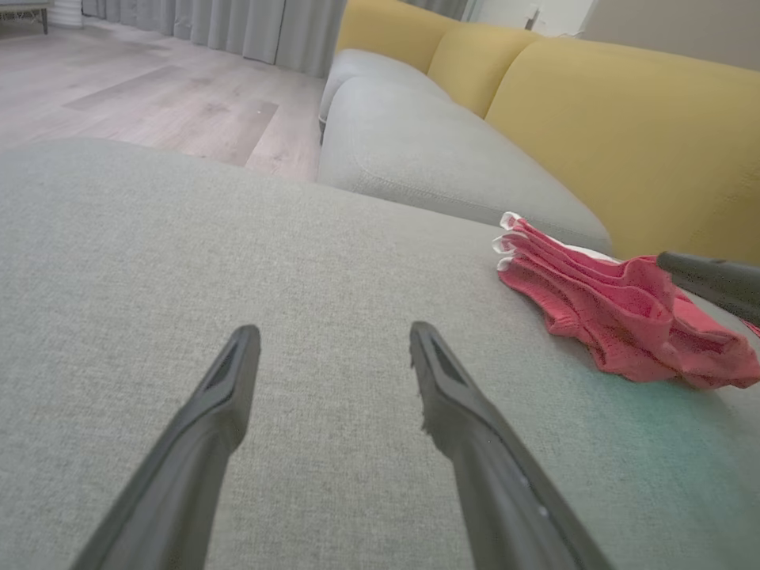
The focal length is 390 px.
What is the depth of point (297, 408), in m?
0.202
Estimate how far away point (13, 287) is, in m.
0.219
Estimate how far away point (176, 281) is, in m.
0.251
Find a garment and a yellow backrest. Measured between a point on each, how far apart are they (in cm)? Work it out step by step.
Garment: at (618, 316), depth ≈ 27.0 cm
Yellow backrest: at (658, 135), depth ≈ 74.6 cm
Gap across the image ≈ 56.5 cm
Depth gap = 74.6 - 27.0 = 47.6 cm
Straight-line distance = √(gap across the image² + depth gap²) = √(56.5² + 47.6²) = 73.9 cm
